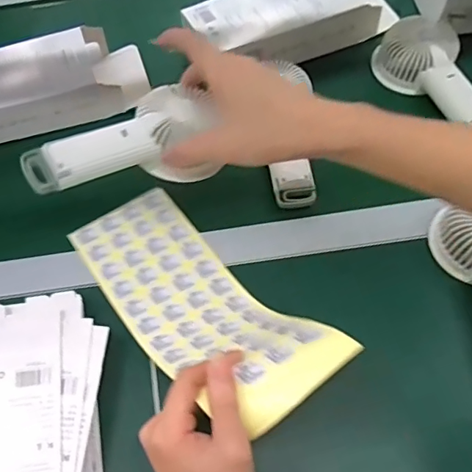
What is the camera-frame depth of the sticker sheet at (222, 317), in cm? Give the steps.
Edges: (89, 222), (311, 394)
True size across the view: about 25.1 cm
Apparent size = sqrt((311 - 89)^2 + (394 - 222)^2) = 281 px
Focal length: about 490 px
Distance = focal length * true size / apparent size = 490 * 25.1 / 281 = 43.8 cm
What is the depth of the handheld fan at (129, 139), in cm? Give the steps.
Edges: (29, 186), (207, 99)
True size across the view: about 16.8 cm
Apparent size = sqrt((207 - 29)^2 + (186 - 99)^2) = 198 px
Distance = focal length * true size / apparent size = 490 * 16.8 / 198 = 41.6 cm
